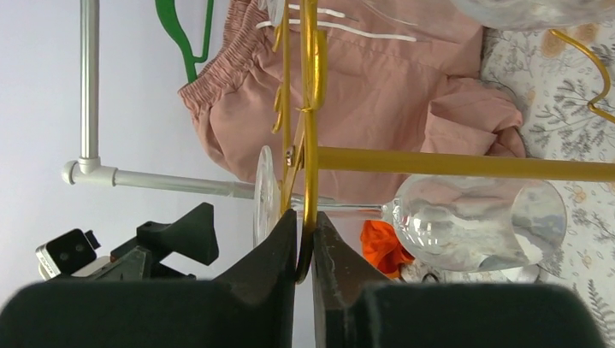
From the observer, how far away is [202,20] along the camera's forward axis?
46.1cm

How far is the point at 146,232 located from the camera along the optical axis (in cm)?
41.7

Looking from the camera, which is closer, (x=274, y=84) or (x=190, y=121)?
(x=274, y=84)

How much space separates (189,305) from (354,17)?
0.482m

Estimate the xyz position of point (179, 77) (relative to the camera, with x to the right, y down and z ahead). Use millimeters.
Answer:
(-222, -167, 638)

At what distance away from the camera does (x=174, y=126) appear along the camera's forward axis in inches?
25.98

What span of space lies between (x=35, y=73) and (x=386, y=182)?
0.601 meters

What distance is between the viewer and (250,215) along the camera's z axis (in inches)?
28.46

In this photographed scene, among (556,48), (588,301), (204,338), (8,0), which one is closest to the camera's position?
(204,338)

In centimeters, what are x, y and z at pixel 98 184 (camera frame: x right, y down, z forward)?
(-26.9, 1.3, 47.4)

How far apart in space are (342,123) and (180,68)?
0.322 meters

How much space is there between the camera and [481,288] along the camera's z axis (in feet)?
0.106

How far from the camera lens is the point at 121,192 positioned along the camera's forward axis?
68.5 centimetres

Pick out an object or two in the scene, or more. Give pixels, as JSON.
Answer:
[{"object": "wine glass", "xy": [477, 223]}]

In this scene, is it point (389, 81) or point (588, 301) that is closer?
point (588, 301)

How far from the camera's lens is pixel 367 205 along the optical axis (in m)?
0.498

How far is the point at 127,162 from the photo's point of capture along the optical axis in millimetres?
670

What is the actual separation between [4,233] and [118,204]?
0.698 feet
